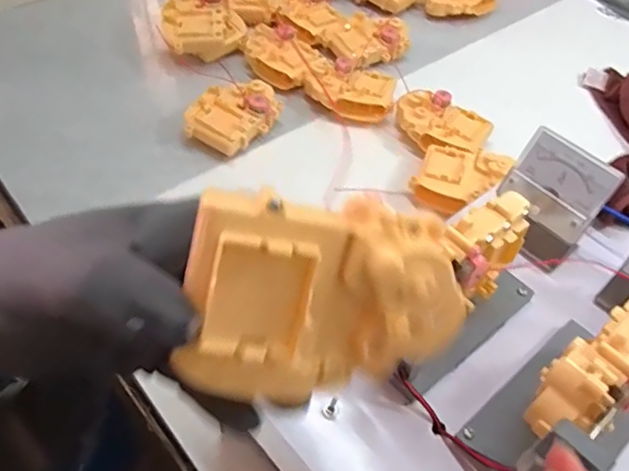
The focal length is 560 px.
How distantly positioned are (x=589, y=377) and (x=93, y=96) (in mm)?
669

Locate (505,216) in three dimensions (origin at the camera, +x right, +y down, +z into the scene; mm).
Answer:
(113, -10, 326)

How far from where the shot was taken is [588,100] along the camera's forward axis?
638 mm

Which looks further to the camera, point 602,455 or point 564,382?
point 564,382

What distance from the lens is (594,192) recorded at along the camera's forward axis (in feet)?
1.199

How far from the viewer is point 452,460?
310 mm

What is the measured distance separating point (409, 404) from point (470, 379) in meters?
0.043

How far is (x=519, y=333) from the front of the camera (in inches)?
14.35

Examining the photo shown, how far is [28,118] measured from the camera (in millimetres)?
672

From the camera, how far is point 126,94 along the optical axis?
0.750 m

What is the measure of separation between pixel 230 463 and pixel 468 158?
342mm

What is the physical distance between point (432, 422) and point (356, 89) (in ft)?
1.209

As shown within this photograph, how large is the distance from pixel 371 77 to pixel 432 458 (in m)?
0.417

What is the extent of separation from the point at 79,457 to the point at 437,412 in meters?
0.442

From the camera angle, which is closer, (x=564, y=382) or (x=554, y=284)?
(x=564, y=382)

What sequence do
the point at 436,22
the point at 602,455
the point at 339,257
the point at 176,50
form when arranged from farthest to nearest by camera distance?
the point at 436,22 → the point at 176,50 → the point at 602,455 → the point at 339,257

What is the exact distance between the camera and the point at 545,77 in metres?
0.661

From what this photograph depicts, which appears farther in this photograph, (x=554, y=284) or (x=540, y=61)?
(x=540, y=61)

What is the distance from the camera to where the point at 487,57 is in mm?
674

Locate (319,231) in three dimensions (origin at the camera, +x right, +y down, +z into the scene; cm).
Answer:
(0.2, -0.1, 18.1)

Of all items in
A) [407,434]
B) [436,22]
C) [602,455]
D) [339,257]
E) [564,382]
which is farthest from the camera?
[436,22]

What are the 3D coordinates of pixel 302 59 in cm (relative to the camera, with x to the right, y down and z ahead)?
(-1.2, -19.2, 62.4)

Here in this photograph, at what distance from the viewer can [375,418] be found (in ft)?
1.065
